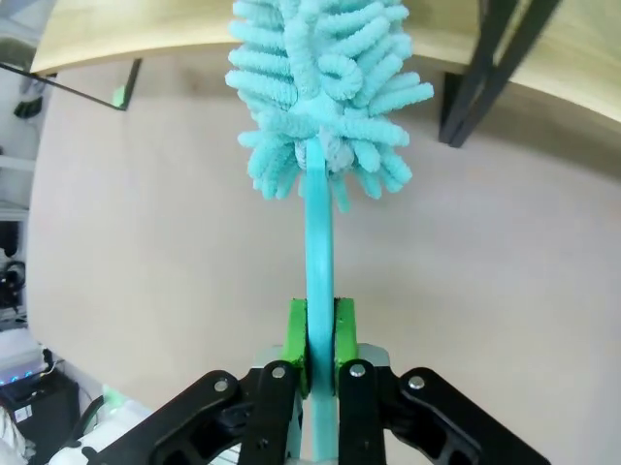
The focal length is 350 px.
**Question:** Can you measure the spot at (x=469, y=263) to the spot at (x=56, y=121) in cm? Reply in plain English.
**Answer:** The distance separating the spot at (x=469, y=263) and the spot at (x=56, y=121) is roughly 61.3 centimeters.

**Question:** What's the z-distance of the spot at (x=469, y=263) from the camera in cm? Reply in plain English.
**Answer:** The spot at (x=469, y=263) appears at a camera distance of 31.3 centimeters.

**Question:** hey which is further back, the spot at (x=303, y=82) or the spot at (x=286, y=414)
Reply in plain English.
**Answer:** From the camera's viewpoint, the farther of the spot at (x=303, y=82) and the spot at (x=286, y=414) is the spot at (x=303, y=82).

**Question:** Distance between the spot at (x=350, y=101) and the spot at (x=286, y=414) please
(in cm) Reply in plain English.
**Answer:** The spot at (x=350, y=101) and the spot at (x=286, y=414) sit about 10.2 centimeters from each other.

